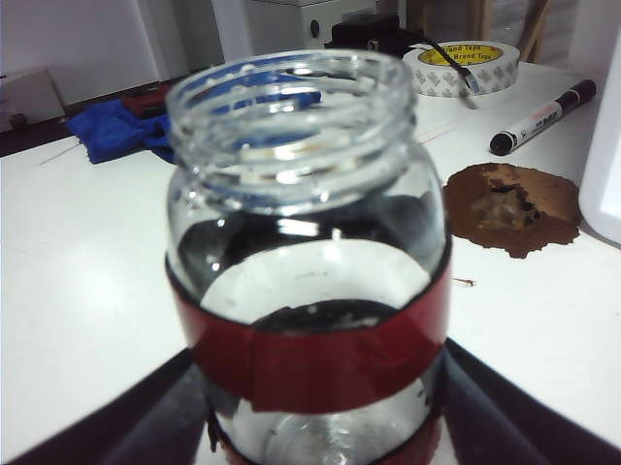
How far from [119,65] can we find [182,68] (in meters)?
0.46

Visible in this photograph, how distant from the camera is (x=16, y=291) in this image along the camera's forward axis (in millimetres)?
254

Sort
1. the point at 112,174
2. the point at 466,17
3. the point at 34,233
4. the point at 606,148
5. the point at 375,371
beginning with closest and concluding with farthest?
the point at 375,371
the point at 606,148
the point at 34,233
the point at 112,174
the point at 466,17

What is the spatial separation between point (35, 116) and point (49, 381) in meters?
3.33

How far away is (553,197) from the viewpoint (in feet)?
0.88

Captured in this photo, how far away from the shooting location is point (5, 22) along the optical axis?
2756 mm

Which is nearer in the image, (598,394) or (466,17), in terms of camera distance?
(598,394)

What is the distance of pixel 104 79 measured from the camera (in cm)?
323.6

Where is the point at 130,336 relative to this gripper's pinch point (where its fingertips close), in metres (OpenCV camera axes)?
(-0.080, 0.013, 0.116)

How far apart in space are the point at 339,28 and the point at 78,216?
14.78 inches

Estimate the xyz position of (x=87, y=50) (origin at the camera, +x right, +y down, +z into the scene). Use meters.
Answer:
(-1.595, -1.268, 3.100)

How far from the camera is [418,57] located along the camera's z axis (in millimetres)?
482

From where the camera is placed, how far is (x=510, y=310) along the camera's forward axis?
0.20m

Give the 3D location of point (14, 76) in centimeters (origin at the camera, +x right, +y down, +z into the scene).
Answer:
(-192.5, -99.5, 281.3)

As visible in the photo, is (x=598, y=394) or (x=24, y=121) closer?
(x=598, y=394)

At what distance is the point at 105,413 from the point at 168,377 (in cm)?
1.3

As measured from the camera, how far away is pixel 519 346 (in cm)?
18.1

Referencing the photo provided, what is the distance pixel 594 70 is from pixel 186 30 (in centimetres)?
338.9

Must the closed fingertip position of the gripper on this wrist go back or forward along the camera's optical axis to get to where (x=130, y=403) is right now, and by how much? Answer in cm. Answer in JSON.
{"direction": "back", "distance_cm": 1.8}

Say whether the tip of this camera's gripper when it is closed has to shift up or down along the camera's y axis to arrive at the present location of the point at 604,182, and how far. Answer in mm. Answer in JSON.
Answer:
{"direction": "up", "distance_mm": 61}

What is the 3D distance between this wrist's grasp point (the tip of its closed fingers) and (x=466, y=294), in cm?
13.8

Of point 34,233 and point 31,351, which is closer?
point 31,351

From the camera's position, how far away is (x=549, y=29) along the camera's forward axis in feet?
5.86

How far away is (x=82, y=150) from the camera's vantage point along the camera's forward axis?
0.43 metres

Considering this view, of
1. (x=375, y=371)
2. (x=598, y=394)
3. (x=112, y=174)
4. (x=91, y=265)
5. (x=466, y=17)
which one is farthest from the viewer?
(x=466, y=17)

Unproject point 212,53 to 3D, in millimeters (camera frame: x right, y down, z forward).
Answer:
(-803, -1378, 3425)

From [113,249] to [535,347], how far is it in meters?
0.24
